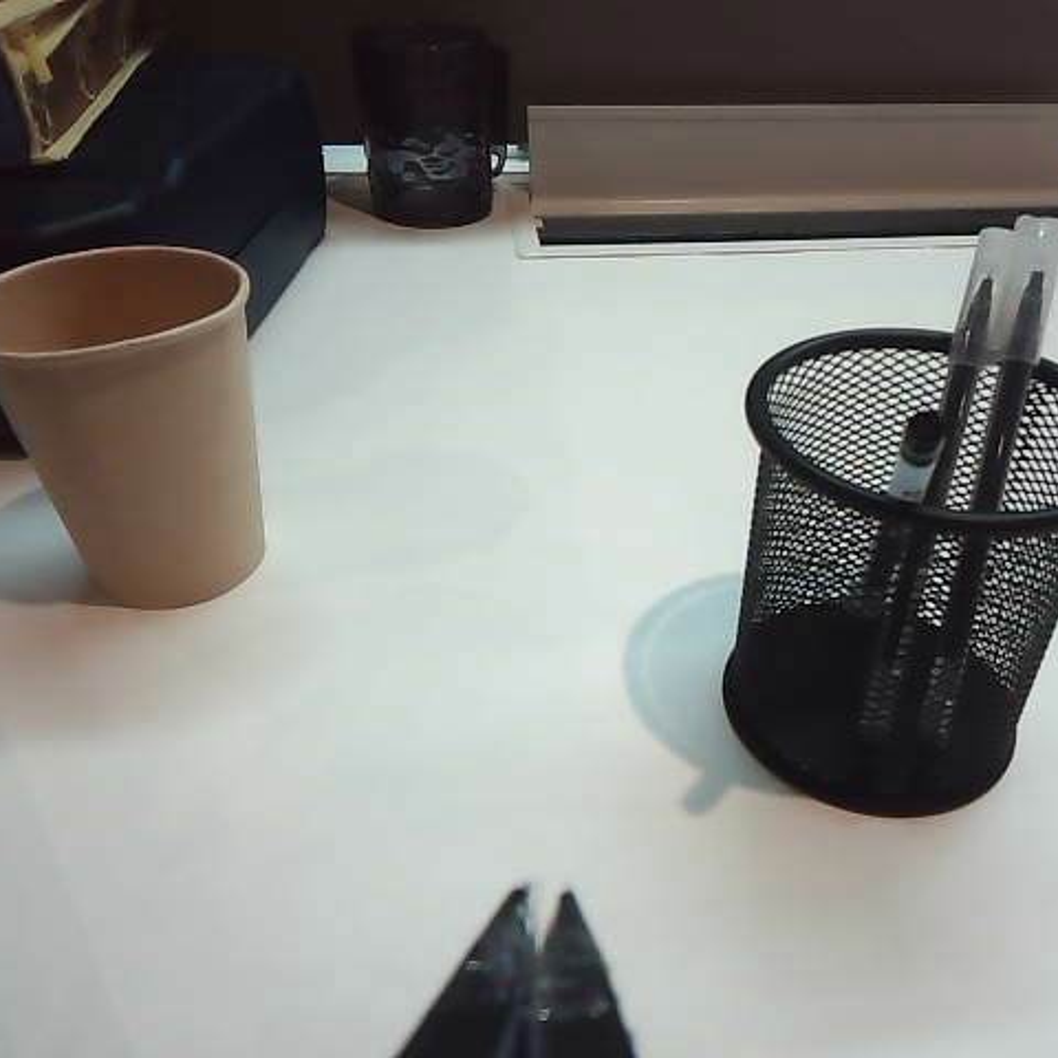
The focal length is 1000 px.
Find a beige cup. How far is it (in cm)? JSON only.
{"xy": [122, 419], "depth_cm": 27.1}
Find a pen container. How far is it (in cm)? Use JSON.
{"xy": [931, 578], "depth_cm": 21.7}
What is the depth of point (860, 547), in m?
0.22
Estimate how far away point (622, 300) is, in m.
0.53
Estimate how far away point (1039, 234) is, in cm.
25.4
